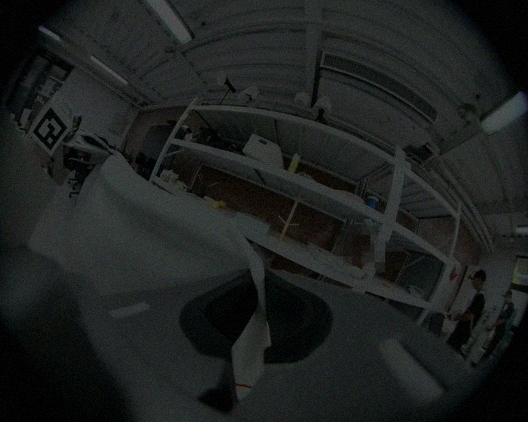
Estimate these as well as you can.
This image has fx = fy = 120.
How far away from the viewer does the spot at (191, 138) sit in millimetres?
About 1004 mm
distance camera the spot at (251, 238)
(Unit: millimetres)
About 728 mm
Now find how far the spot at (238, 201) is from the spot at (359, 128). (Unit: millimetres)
About 1735 mm
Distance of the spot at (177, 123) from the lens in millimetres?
About 998 mm
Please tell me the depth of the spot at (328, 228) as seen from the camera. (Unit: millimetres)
About 1225 mm
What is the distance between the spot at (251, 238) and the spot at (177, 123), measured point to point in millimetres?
About 1362 mm
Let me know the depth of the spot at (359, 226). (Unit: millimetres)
About 1138 mm
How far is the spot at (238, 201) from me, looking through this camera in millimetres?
About 1463 mm
